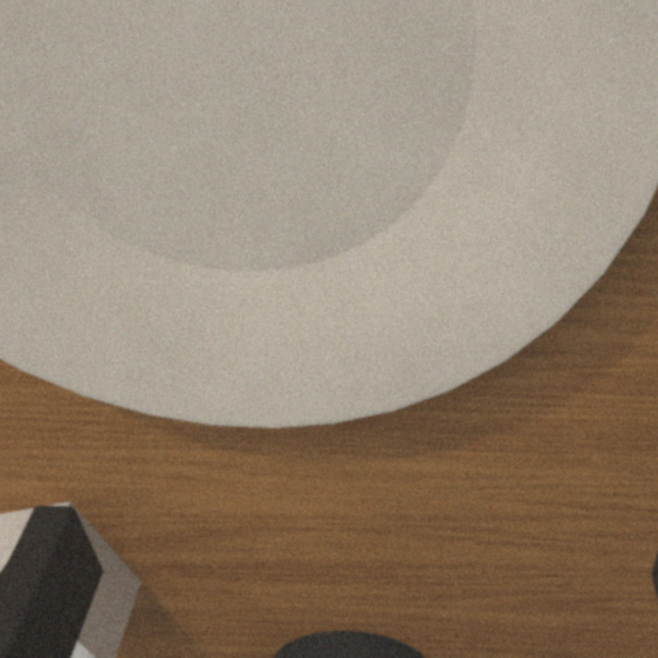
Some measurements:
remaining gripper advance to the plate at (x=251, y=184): 0.123 metres.
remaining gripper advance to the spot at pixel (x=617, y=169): 0.106 metres.
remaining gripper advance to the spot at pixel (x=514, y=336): 0.103 metres.
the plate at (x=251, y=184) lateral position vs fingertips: 0.043 metres left.
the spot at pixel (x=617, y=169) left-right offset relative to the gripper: 0.060 metres right.
